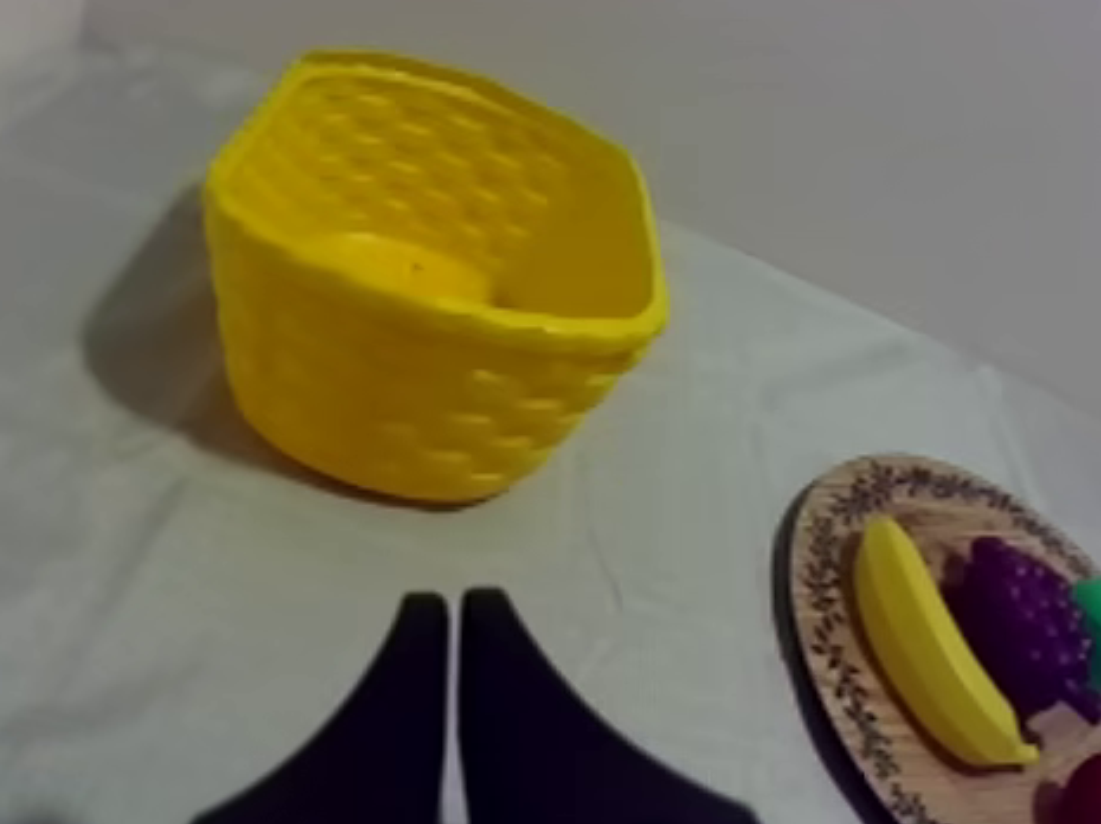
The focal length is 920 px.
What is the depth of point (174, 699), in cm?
30.2
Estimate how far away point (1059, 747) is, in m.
0.360
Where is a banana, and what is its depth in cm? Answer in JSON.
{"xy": [960, 706], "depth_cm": 34.8}
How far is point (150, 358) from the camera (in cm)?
43.5
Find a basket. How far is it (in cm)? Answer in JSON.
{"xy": [453, 228], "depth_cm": 53.3}
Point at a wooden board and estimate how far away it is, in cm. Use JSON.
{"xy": [922, 777], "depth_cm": 33.5}
